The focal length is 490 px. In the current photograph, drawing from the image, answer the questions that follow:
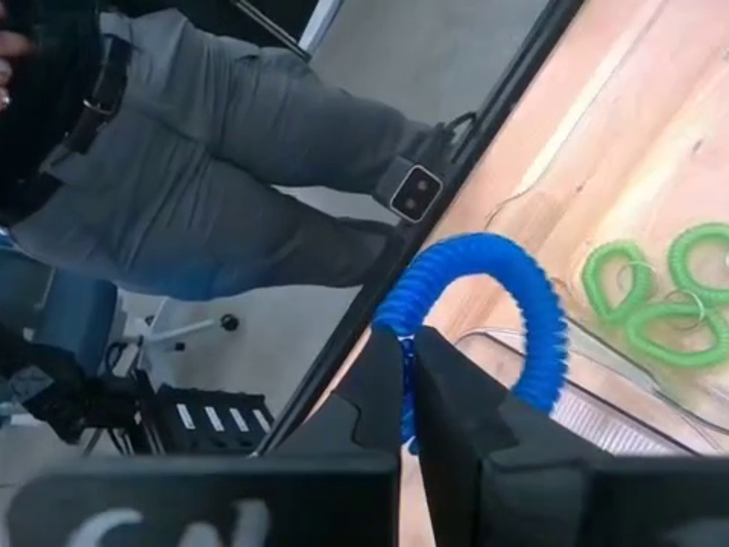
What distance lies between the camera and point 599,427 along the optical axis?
32.7 centimetres

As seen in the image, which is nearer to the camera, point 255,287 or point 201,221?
point 201,221

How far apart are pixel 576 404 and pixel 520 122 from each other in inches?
9.12

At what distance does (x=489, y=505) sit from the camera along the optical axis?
5.6 centimetres

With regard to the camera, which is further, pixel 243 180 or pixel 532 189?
pixel 243 180

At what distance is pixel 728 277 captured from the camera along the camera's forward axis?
30.2cm

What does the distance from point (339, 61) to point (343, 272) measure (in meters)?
1.12

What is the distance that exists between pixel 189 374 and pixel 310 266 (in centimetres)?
115.5

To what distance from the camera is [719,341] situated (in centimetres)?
29.7

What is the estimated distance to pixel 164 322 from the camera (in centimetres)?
199.4

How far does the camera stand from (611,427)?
322mm

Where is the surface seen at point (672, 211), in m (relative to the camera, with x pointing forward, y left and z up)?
(0.330, -0.203, 0.041)

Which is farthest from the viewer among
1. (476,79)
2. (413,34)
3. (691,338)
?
(413,34)

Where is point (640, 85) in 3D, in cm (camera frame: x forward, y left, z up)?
(36.4, -20.1, 13.7)

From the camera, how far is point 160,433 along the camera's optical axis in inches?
23.05

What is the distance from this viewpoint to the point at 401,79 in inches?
64.40

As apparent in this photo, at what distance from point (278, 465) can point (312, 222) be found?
38.50 inches

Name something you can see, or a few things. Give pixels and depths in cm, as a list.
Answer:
- person [138,139]: 69.3 cm
- blue spring keychain [489,313]: 39.5 cm
